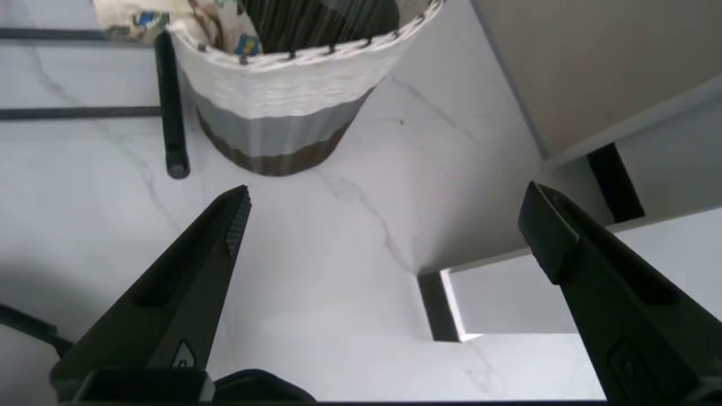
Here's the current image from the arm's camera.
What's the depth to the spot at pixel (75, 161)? roughly 63.8 cm
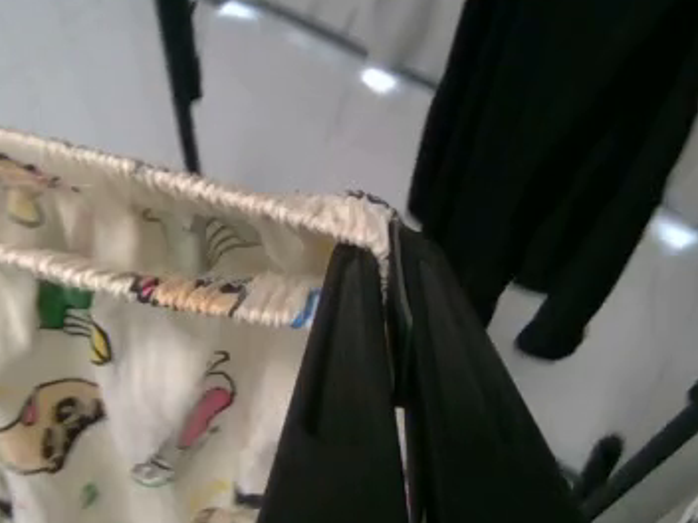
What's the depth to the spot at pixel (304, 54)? roughly 164.2 cm
